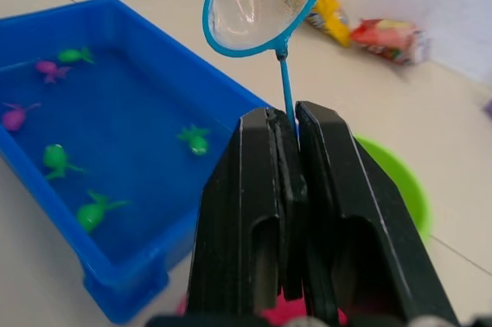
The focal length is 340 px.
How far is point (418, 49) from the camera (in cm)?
56.0
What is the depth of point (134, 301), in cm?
21.6
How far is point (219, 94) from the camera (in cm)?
35.8
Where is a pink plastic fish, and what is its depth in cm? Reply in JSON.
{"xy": [46, 67], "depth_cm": 37.1}
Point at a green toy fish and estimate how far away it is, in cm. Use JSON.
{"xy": [198, 143], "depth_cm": 33.9}
